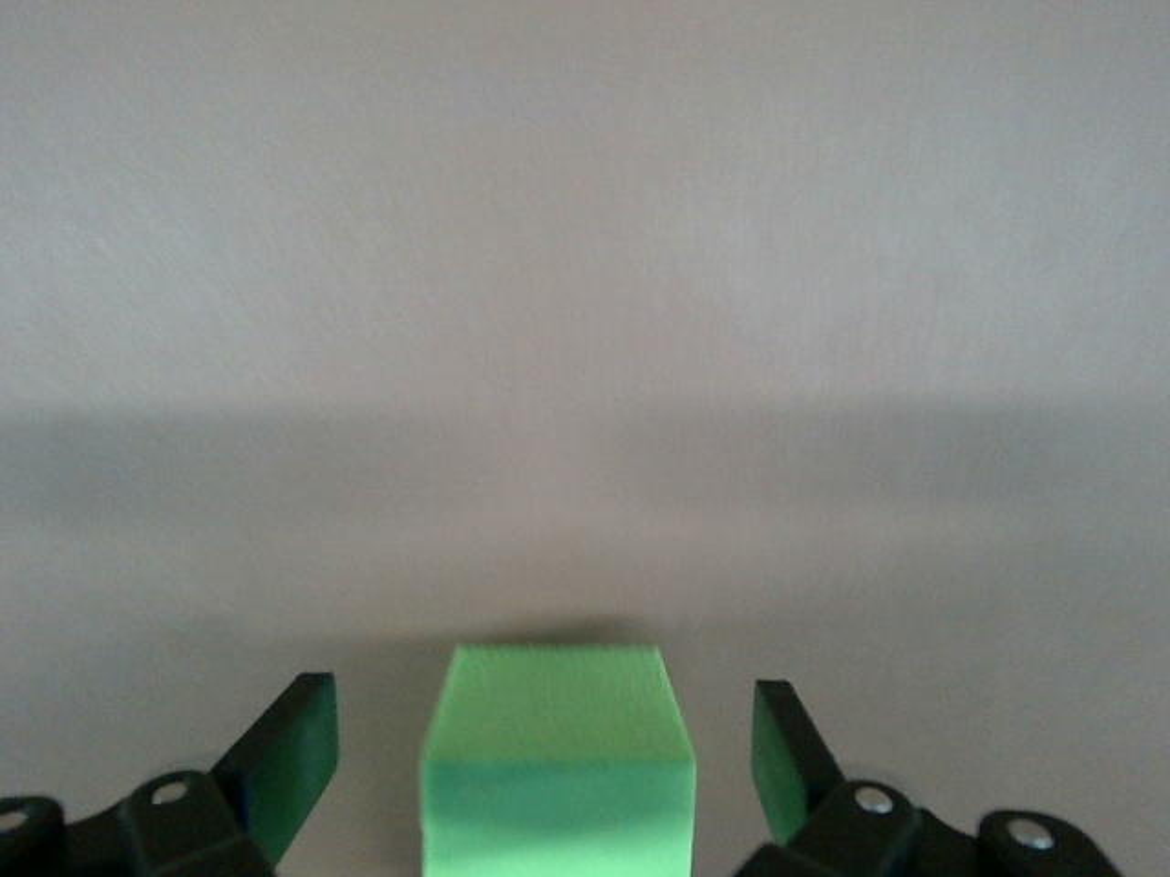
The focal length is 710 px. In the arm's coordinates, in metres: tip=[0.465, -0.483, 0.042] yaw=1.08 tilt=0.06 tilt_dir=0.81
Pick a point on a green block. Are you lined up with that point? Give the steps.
Green block: pixel (558, 751)
Where the gripper would land: (546, 714)
Offset right in the picture ≈ 0.002 m
Offset up in the picture ≈ 0.000 m
Picture right, in the arm's axes = (cos(yaw), sin(yaw)) = (cos(1.08), sin(1.08)) = (0.471, 0.882)
Picture up, in the arm's axes = (-sin(yaw), cos(yaw)) = (-0.882, 0.471)
Move = offset right × picture right + offset up × picture up = 0.002 × (0.471, 0.882) + 0.000 × (-0.882, 0.471) = (0.001, 0.002) m
Goal = tip + move = (0.465, -0.483) + (0.001, 0.002) = (0.466, -0.481) m
Distance to move = √(0.001² + 0.002²) = 0.002 m
Lined up (within 0.02 m)? 0.002 < 0.02, so yes
